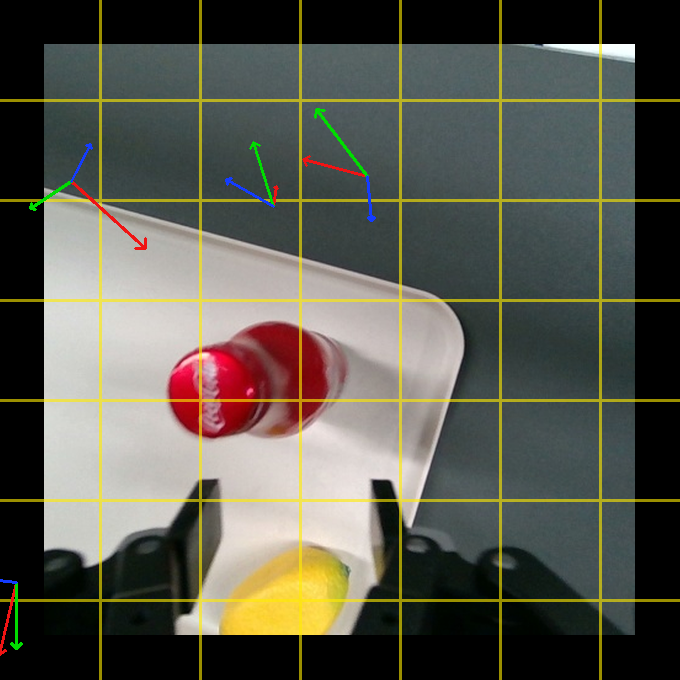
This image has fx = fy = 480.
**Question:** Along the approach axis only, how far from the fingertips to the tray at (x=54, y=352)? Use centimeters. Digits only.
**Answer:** 19.0

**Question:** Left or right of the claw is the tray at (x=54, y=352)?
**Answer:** left

